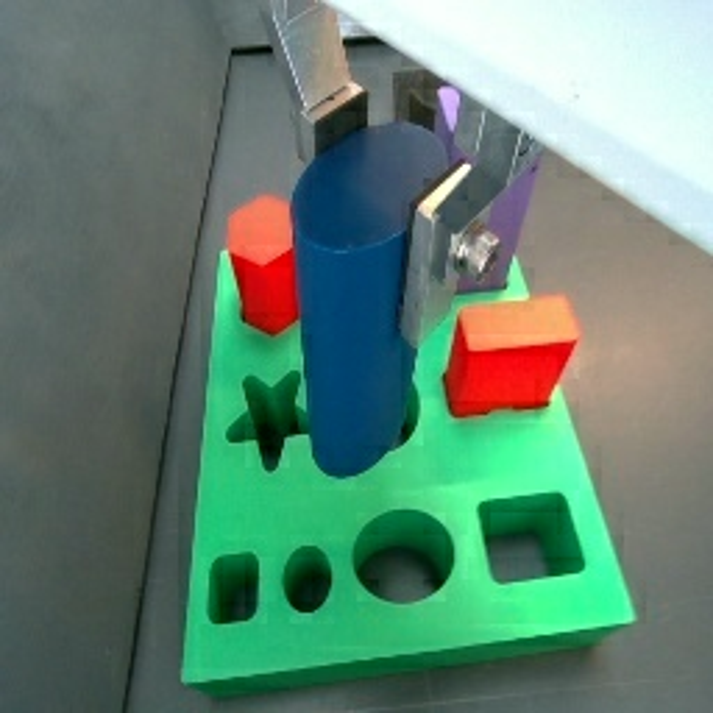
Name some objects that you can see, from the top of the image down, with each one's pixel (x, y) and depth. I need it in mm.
1. purple block: [511, 207]; 276 mm
2. red hexagonal block: [260, 246]; 274 mm
3. red hexagonal block: [511, 355]; 239 mm
4. green shape sorting board: [505, 513]; 263 mm

